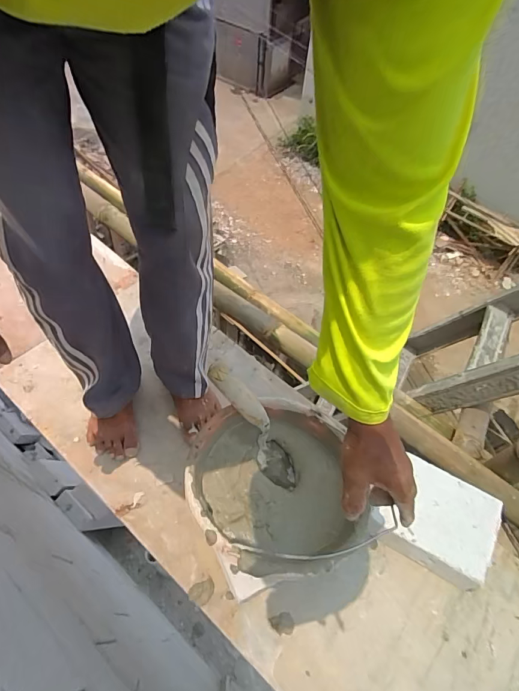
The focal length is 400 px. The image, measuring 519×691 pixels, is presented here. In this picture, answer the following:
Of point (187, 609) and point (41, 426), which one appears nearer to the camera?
point (41, 426)

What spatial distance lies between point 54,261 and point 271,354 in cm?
62.4

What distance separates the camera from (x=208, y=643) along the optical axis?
217.3 centimetres

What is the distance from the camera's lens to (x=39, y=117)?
0.405m

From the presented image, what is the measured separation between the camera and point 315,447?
60.3 cm

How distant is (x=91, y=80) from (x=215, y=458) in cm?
50.3

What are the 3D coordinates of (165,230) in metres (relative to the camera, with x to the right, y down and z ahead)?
(-0.113, -0.139, 0.479)

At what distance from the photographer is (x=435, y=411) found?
104.6 centimetres

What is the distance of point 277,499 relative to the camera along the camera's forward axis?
1.840 feet

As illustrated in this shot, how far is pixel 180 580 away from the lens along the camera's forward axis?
25.78 inches

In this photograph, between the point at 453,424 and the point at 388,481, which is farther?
the point at 453,424

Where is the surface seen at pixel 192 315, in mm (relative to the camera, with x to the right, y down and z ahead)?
(-105, -46, 622)

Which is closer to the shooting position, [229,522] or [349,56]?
[349,56]

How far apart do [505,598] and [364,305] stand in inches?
25.78

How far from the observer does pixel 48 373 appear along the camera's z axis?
0.871 meters

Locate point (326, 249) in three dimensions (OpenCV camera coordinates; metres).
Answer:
(0.054, -0.078, 0.324)

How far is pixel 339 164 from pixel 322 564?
1.419 ft

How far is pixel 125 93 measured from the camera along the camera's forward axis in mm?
415

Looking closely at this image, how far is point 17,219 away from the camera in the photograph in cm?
41.4

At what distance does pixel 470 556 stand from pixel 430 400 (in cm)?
47.4

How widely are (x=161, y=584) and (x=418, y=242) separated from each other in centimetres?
253.4

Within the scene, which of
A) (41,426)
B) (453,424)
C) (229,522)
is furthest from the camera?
(453,424)

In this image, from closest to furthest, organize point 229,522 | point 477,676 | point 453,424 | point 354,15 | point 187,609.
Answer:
point 354,15
point 229,522
point 477,676
point 453,424
point 187,609
